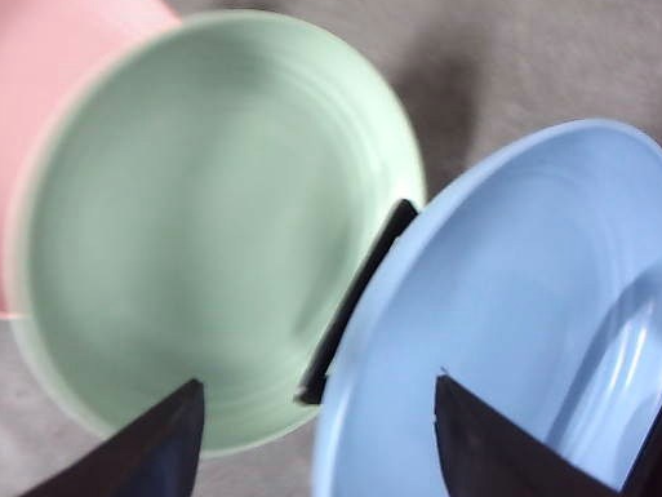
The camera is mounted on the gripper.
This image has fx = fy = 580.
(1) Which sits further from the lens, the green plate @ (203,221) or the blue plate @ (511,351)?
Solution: The green plate is the farther one.
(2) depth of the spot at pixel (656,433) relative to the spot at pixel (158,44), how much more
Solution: Roughly 0.047 metres.
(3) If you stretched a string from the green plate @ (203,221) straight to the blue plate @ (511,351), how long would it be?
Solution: It comes to 0.144 metres.
